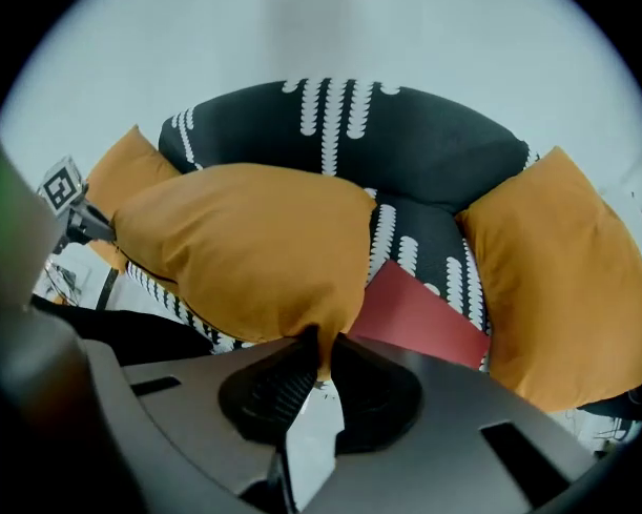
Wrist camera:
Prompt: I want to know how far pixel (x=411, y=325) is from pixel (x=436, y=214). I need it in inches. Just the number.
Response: 14.6

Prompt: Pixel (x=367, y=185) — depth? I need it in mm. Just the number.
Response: 468

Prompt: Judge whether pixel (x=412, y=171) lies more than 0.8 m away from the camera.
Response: nope

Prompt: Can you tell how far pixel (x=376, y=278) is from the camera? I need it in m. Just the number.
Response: 0.271

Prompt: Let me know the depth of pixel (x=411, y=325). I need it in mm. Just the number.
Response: 230

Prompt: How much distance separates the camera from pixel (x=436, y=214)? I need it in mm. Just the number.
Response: 417

